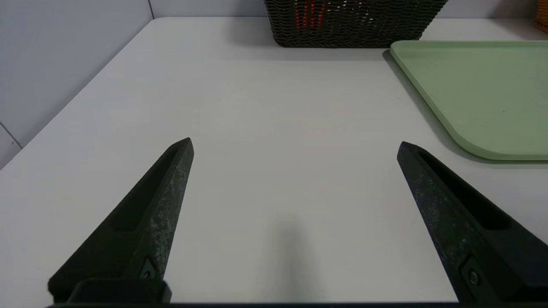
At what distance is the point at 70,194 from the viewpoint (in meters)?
0.228

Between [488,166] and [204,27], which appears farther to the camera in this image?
[204,27]

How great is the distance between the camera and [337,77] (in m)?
0.374

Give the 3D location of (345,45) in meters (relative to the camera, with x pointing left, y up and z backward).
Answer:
(-0.117, 0.178, -0.444)

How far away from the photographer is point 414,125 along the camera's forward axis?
0.964ft

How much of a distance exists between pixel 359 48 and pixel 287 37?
0.393ft

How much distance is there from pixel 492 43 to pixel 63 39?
2.021 feet

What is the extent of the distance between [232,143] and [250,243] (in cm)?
11.2

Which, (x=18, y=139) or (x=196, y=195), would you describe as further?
(x=18, y=139)

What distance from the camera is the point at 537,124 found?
0.944 ft

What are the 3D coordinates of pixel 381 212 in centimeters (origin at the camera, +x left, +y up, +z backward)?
(-8.3, -4.4, -21.2)

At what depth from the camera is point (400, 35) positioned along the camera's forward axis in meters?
0.431

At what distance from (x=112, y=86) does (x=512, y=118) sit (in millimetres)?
479

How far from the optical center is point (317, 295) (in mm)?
167

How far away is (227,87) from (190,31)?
235 mm

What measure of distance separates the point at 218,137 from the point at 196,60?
7.73 inches

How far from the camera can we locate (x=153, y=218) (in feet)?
0.255

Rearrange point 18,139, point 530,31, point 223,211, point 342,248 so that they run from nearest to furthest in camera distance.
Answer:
1. point 342,248
2. point 223,211
3. point 18,139
4. point 530,31

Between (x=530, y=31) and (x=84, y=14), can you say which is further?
(x=530, y=31)

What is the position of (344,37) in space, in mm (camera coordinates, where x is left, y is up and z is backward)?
(-112, 186, -433)

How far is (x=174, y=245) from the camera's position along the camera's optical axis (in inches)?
7.59

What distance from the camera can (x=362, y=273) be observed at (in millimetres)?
177

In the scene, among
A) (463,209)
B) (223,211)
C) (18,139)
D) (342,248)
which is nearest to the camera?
(463,209)
